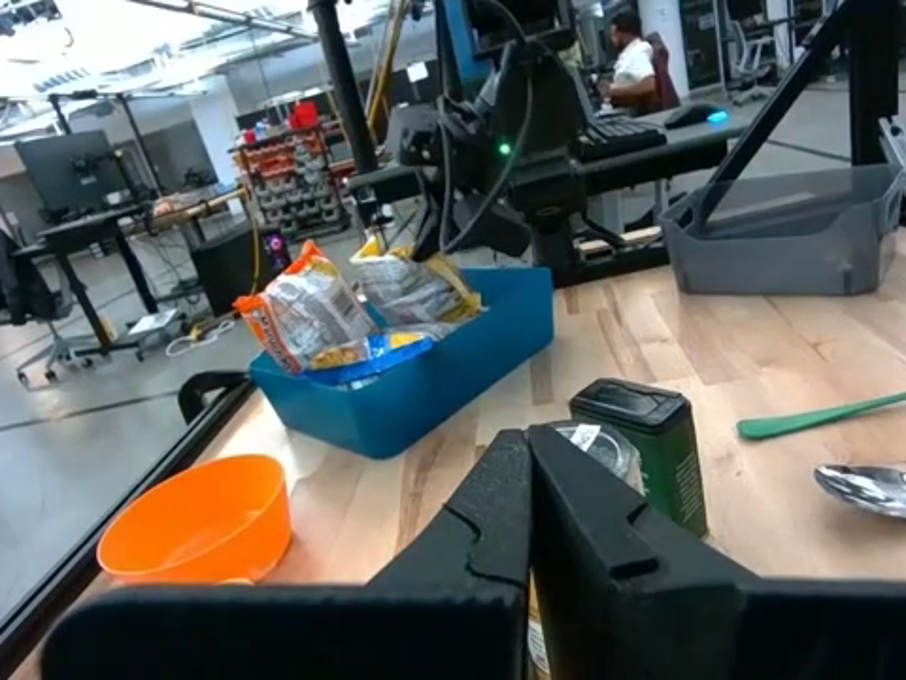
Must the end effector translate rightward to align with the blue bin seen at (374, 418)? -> No.
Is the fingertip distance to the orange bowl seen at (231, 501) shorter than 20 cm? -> No.
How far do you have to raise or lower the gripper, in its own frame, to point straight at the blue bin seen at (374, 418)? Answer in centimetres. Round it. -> Move the gripper 16 cm down.
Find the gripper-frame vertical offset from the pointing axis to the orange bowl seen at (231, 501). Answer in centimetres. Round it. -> It's 20 cm down in the gripper's frame.
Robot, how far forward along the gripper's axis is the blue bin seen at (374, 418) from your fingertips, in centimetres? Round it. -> Close to 32 cm.
